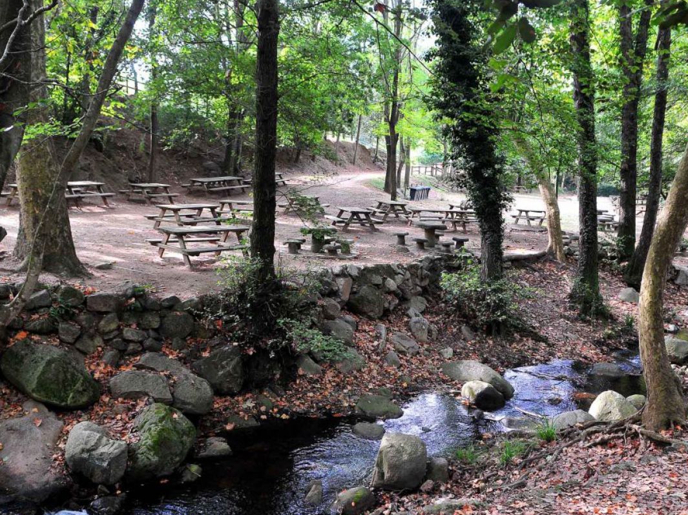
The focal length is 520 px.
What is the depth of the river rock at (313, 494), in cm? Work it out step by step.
Edges: (320, 480), (308, 505)
Actual size ≈ 27.9 cm
Size in the image = √((320 - 308)² + (505 - 480)²) = 28 px
Distance = focal length · actual size / size in the image = 520 · 27.9 / 28 = 518.1 cm
